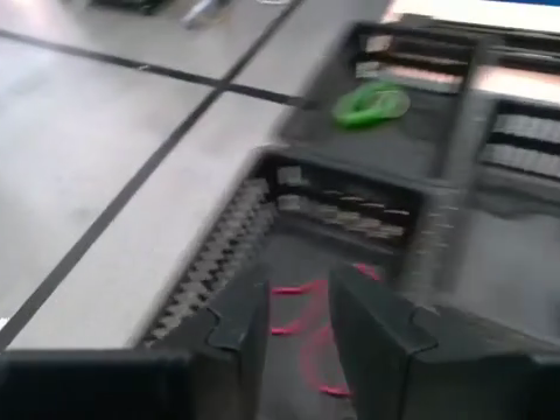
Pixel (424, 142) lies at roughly 0.304 metres from the camera.
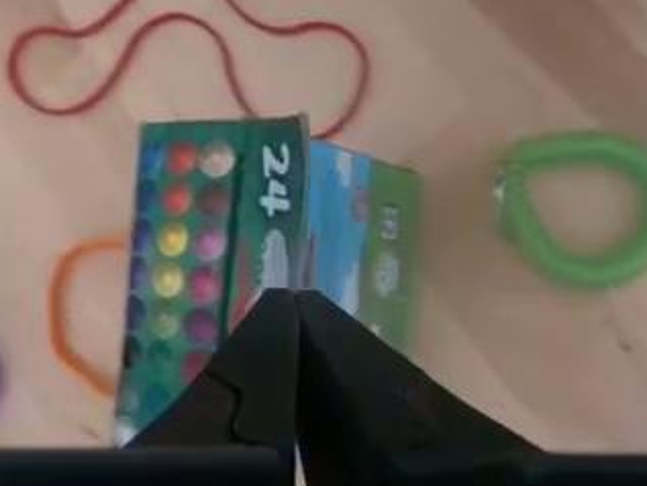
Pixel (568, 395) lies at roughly 0.209 metres from the camera.
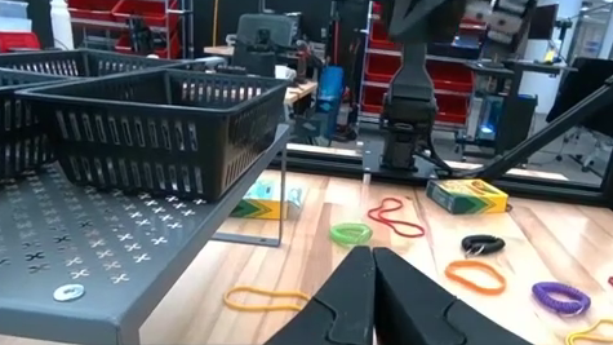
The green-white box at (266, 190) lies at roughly 0.555 metres from the camera.
